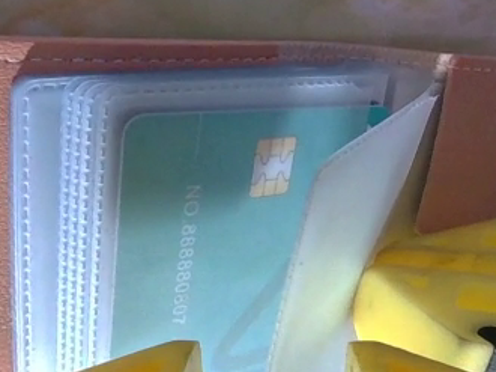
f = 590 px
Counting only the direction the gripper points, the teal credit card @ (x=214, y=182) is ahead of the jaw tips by 0.6 inches.
